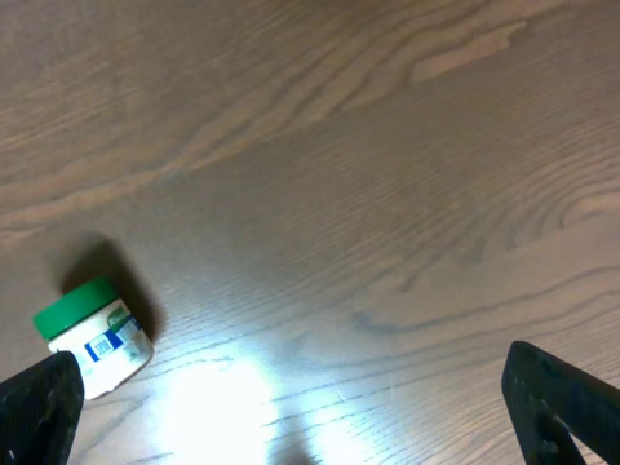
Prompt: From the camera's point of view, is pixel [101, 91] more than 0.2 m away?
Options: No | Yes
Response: Yes

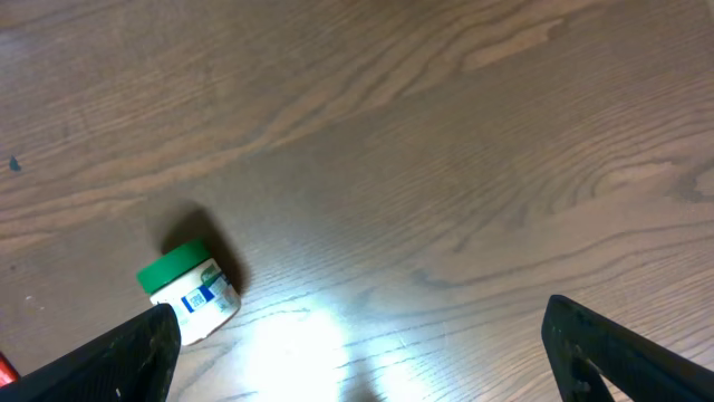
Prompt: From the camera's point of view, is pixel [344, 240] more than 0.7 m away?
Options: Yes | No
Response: No

